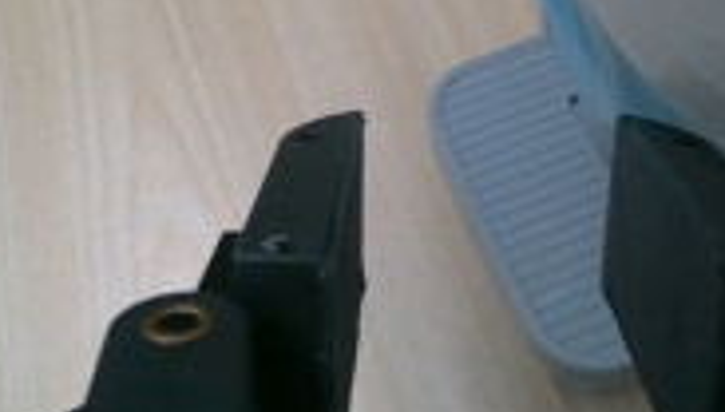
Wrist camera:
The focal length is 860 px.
How far from the camera would you say pixel (108,25) is, in inches? -> 9.0 inches
Would you say pixel (548,61) lies more than 4 inches from where the camera is? Write 1 for yes and 0 for no. -> 1
Measure the straight-line distance from pixel (235,156) to pixel (108,25). [inches] -> 2.2 inches
Depth-wise, pixel (505,85) or pixel (275,378): which comes first? -> pixel (275,378)
Depth to pixel (540,287), please. [inches] -> 5.9 inches
